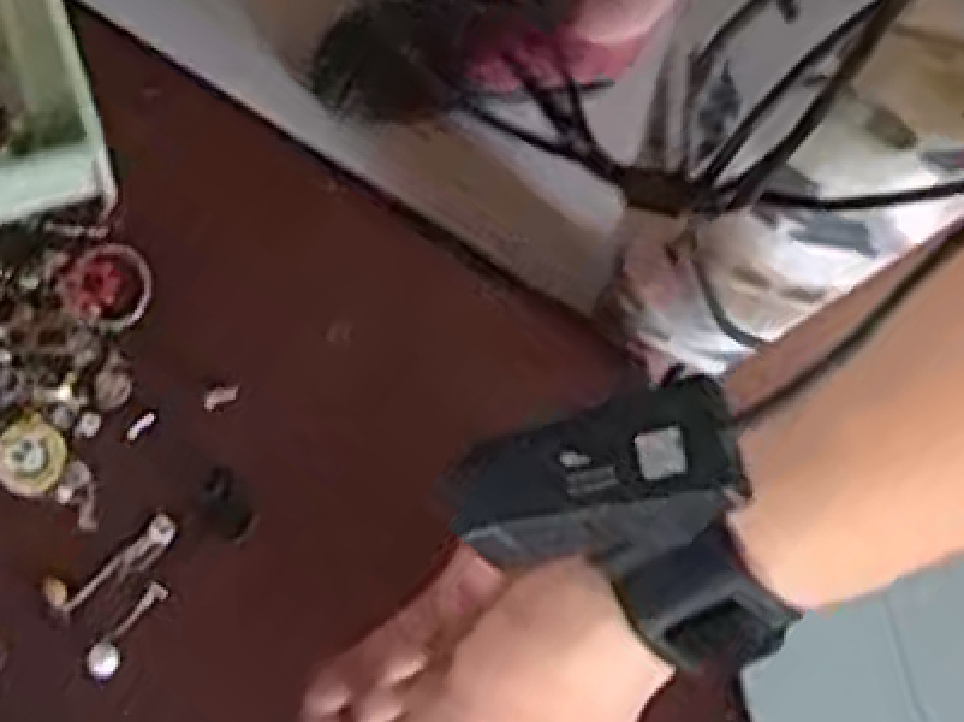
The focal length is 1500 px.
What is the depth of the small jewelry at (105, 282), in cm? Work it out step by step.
Endpoints: (113, 241), (113, 333)
True span ≈ 4.0 cm
Span in the image = 333 − 241 = 92 px
Depth = focal length × true span ÷ span in the image = 1500 × 4.0 ÷ 92 = 65.2 cm
